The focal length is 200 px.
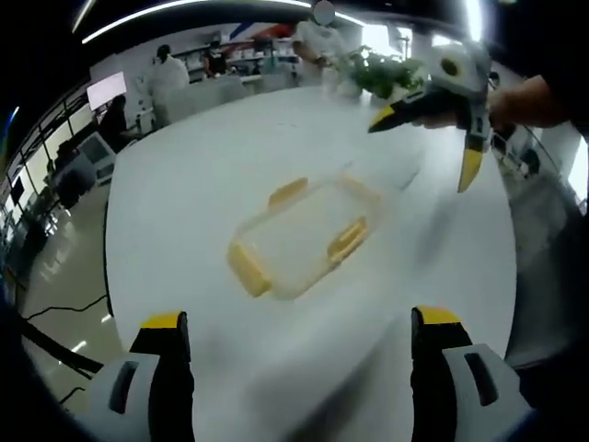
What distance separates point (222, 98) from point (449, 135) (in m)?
1.061

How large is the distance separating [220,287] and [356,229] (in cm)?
14.9

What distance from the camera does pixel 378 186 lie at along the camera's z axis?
11.28 inches

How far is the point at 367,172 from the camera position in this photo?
31.2 cm

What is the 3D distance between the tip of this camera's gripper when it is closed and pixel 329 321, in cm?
5.7

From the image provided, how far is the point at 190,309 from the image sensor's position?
158 millimetres

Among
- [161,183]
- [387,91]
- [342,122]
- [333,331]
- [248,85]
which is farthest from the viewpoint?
[248,85]

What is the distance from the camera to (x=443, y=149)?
0.421 m

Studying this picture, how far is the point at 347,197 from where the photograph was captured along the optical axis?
0.870 ft

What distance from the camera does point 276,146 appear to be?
0.385 meters

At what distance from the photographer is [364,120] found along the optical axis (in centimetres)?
52.9

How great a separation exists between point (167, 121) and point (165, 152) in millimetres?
439

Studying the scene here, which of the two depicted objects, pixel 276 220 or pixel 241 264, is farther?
pixel 276 220

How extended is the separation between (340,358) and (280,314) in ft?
0.221

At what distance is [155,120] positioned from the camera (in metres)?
1.699

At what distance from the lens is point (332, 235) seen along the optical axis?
22.1 cm

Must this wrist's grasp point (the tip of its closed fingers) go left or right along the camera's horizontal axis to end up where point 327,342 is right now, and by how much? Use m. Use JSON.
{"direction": "right", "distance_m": 0.025}

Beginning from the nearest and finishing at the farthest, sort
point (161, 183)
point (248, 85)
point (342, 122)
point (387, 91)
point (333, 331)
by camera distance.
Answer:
point (333, 331), point (161, 183), point (342, 122), point (387, 91), point (248, 85)

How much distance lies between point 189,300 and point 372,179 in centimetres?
30.8

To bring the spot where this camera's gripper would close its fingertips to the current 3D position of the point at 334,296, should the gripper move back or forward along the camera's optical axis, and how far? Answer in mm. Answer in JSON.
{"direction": "forward", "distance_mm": 48}

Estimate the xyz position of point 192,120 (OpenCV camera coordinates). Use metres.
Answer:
(-0.453, -0.425, 0.652)

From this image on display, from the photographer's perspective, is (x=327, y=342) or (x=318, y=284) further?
(x=318, y=284)

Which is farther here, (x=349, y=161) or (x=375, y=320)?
(x=349, y=161)

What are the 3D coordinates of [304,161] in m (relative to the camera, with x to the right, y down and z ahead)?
(0.007, -0.106, 0.337)

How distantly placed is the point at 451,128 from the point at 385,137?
22.16 inches

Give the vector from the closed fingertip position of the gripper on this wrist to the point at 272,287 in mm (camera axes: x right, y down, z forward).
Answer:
(-24, 13, 54)

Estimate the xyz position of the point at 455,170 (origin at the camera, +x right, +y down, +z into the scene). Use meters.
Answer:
(0.364, -0.118, 0.340)
